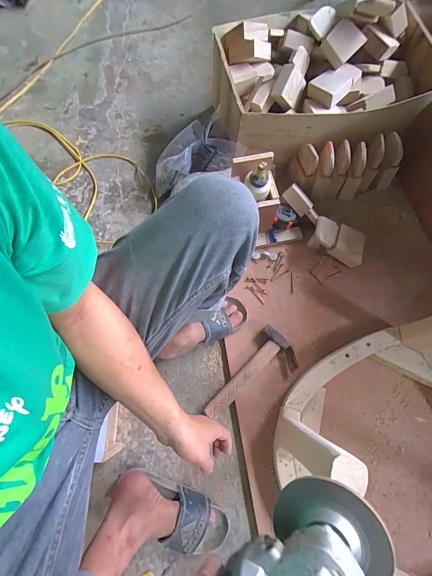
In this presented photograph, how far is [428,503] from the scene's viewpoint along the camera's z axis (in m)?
0.636

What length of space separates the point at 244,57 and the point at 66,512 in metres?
1.088

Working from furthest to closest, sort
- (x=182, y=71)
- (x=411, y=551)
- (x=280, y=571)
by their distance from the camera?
(x=182, y=71)
(x=411, y=551)
(x=280, y=571)

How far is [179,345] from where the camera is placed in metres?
0.650

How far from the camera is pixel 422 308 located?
2.644ft

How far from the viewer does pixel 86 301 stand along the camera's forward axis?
364 millimetres

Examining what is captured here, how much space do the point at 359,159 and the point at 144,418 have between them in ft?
2.592

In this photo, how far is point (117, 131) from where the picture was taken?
98.3 centimetres

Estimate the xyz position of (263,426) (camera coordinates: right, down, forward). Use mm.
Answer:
(109, 321, 681)

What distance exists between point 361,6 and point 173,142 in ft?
1.859

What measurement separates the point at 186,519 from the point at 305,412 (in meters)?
0.319

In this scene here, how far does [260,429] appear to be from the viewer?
0.679m

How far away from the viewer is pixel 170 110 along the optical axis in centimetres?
102.4

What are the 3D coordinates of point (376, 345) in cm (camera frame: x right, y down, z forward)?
(38.1, 13.8, 69.7)

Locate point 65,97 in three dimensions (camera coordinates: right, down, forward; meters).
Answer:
(-0.529, -0.671, 1.034)

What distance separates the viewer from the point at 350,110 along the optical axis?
29.27 inches

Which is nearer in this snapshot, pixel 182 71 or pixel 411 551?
pixel 411 551

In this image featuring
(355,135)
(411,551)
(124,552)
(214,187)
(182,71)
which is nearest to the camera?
(214,187)

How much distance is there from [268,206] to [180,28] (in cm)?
98.5

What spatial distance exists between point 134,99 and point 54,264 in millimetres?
1039

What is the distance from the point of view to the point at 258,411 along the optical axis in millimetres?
690

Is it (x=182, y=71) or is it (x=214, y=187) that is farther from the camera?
(x=182, y=71)

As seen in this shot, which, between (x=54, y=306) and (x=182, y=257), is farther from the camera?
(x=182, y=257)
